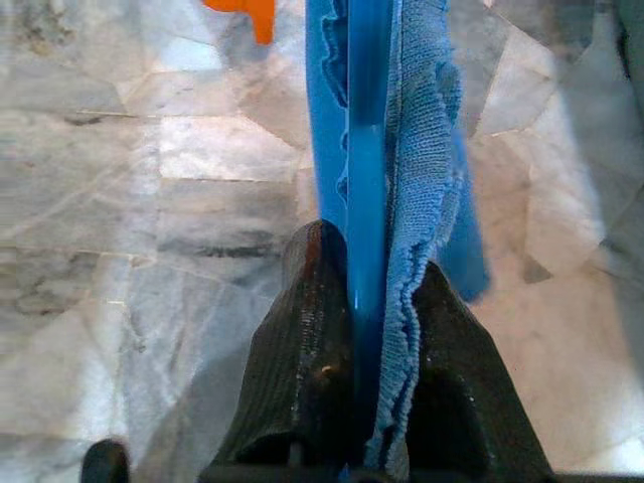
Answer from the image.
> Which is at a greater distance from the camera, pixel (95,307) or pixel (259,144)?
Pixel (259,144), I'd say.
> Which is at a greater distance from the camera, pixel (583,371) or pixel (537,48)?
Pixel (537,48), I'd say.
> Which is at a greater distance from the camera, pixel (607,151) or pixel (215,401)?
Pixel (607,151), I'd say.
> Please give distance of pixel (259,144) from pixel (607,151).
~0.72 meters
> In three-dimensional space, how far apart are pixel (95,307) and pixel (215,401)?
Best guess: 0.27 meters.
